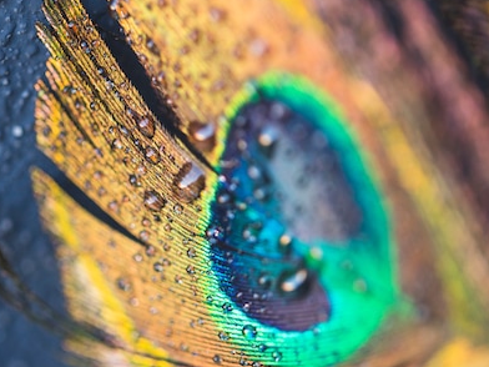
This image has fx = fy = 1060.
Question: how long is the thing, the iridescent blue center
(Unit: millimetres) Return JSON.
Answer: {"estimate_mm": 17}

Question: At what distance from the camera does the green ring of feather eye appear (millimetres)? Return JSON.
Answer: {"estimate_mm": 74}

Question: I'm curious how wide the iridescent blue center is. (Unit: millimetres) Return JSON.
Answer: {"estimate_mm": 11}

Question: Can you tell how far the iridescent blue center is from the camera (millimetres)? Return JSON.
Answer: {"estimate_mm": 77}

